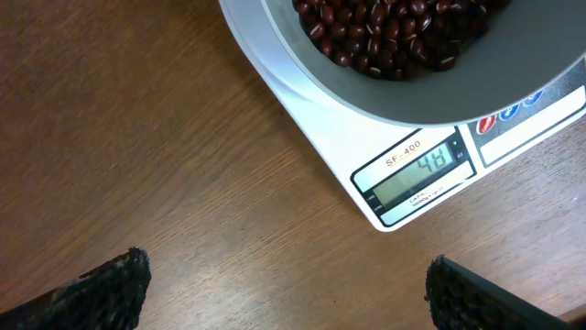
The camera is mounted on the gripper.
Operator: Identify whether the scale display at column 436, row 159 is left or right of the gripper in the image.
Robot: That's right.
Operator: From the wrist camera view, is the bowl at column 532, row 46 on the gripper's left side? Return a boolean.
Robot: false
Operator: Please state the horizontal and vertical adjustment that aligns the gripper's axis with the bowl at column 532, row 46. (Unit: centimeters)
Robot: You'd move 9 centimeters right and 6 centimeters up.
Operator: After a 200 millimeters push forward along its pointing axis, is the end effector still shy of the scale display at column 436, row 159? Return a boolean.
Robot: false
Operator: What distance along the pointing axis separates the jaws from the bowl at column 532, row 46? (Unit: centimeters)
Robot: Still 4 centimeters.
